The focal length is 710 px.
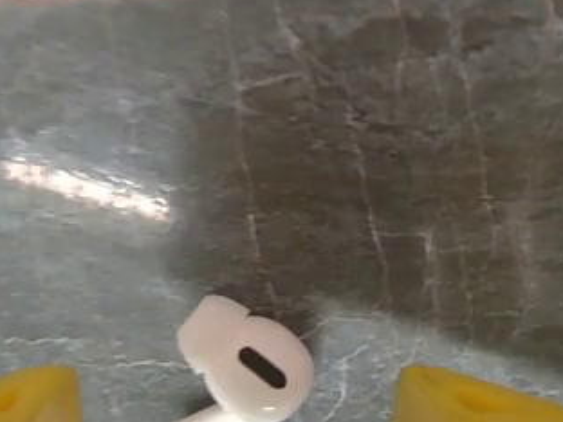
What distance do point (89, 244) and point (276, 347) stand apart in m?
0.037

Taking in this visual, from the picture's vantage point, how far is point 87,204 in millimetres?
117

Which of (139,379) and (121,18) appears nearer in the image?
(121,18)

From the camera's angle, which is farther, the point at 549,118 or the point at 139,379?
the point at 139,379

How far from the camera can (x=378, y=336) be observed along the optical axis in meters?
0.115

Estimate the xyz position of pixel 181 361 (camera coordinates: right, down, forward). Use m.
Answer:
(-0.017, 0.026, 0.125)

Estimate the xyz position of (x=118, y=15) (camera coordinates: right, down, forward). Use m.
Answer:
(-0.025, -0.030, 0.103)

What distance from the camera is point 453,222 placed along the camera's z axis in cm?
10.5

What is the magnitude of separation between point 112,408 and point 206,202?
46mm

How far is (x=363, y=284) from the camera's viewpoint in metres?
0.112

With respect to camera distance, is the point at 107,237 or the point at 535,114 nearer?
the point at 535,114

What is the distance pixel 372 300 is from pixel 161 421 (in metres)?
0.046

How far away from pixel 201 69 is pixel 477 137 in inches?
1.61

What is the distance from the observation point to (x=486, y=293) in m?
0.108

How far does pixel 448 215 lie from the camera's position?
10.5cm

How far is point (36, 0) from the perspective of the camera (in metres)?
0.105

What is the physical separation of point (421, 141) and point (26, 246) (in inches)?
2.75

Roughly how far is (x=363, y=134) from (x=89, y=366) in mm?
66

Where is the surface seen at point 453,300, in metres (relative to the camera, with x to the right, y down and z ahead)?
(0.026, 0.013, 0.110)

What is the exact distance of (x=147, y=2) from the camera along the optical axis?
0.102 meters

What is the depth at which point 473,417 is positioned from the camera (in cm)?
7.9
